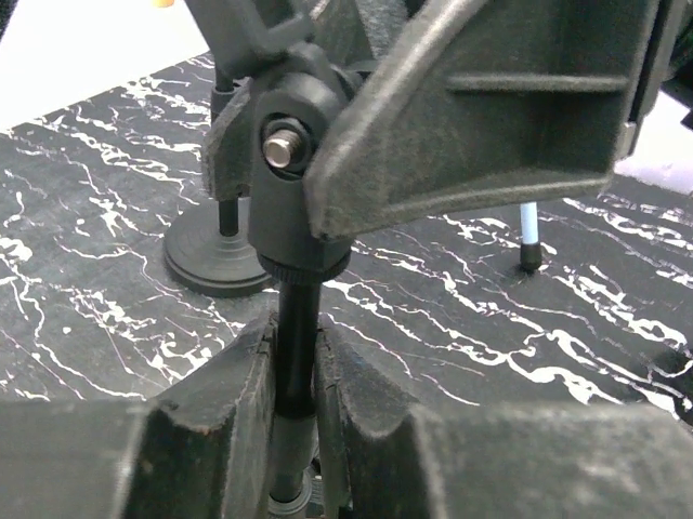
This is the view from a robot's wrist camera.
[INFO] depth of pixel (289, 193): 3 in.
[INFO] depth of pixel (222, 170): 4 in.
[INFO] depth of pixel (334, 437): 3 in.
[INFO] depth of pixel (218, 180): 4 in.
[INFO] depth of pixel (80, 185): 17 in.
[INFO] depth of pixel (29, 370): 12 in.
